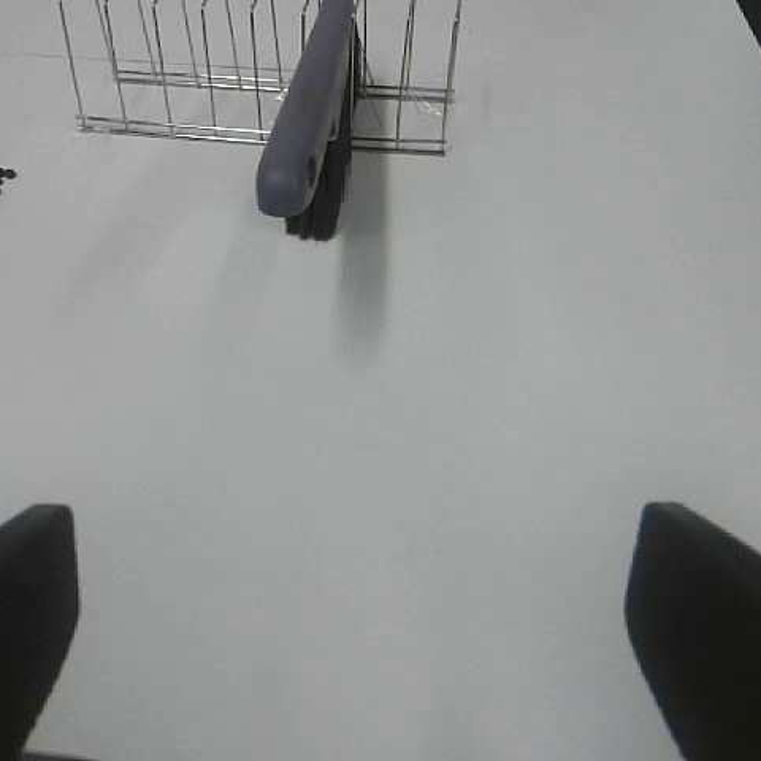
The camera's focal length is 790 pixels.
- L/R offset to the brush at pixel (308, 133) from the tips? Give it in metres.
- left 0.017m
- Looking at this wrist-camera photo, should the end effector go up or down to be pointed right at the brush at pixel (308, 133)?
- up
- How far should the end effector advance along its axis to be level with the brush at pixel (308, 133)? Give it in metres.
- 0.335m
